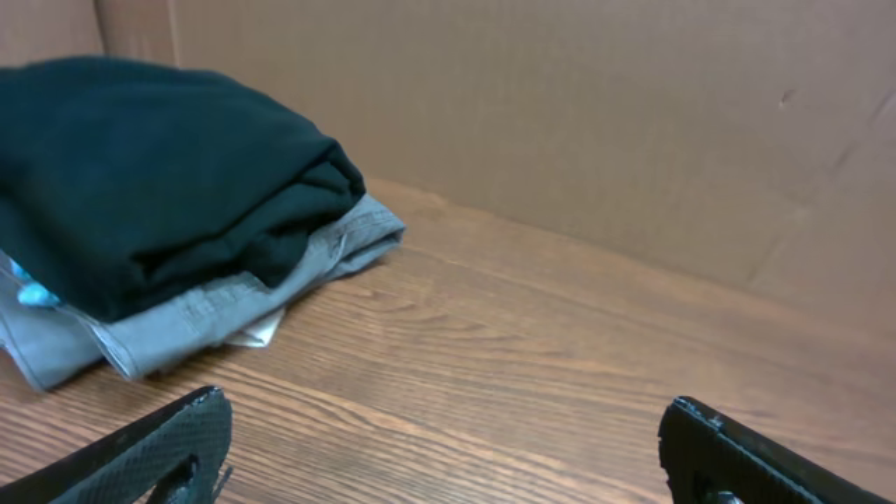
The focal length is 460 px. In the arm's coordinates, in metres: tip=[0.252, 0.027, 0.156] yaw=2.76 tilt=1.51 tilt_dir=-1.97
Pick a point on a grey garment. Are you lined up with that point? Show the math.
Grey garment: at (147, 342)
Spot straight below the gripper: below the image
Error right in the image ~ -0.129 m
Error up in the image ~ 0.114 m
Image right, in the arm's axes = (cos(yaw), sin(yaw)) = (cos(2.76), sin(2.76)) = (-0.928, 0.372)
Image up, in the arm's axes = (-sin(yaw), cos(yaw)) = (-0.372, -0.928)
Move = error right * image right + error up * image up = -0.129 * (-0.928, 0.372) + 0.114 * (-0.372, -0.928) = (0.077, -0.154) m
Target = tip + move = (0.252, 0.027) + (0.077, -0.154) = (0.329, -0.127) m
Length of the move = sqrt(0.077**2 + (-0.154)**2) = 0.172 m
Lined up (within 0.02 m)? 0.172 >= 0.02, so no
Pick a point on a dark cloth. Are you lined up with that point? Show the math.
Dark cloth: at (175, 182)
Spot straight below the gripper: below the image
Error right in the image ~ -0.144 m
Error up in the image ~ 0.175 m
Image right, in the arm's axes = (cos(yaw), sin(yaw)) = (cos(2.76), sin(2.76)) = (-0.928, 0.372)
Image up, in the arm's axes = (-sin(yaw), cos(yaw)) = (-0.372, -0.928)
Move = error right * image right + error up * image up = -0.144 * (-0.928, 0.372) + 0.175 * (-0.372, -0.928) = (0.069, -0.216) m
Target = tip + move = (0.252, 0.027) + (0.069, -0.216) = (0.321, -0.189) m
Length of the move = sqrt(0.069**2 + (-0.216)**2) = 0.227 m
Lined up (within 0.02 m)? 0.227 >= 0.02, so no
